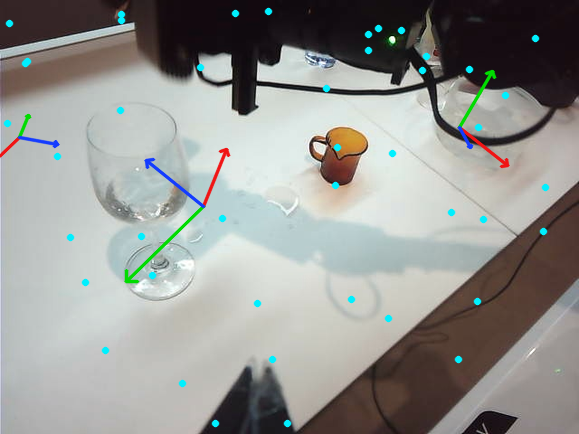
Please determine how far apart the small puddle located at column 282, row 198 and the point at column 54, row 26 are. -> 46.3cm
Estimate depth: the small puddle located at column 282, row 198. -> 55.6cm
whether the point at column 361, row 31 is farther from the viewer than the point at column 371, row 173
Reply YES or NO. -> NO
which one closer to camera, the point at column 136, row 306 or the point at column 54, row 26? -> The point at column 136, row 306
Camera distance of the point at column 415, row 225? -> 56.1cm
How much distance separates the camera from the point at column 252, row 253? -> 49.5cm
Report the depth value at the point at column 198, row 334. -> 42.3cm
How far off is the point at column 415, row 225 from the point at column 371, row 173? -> 10.7cm
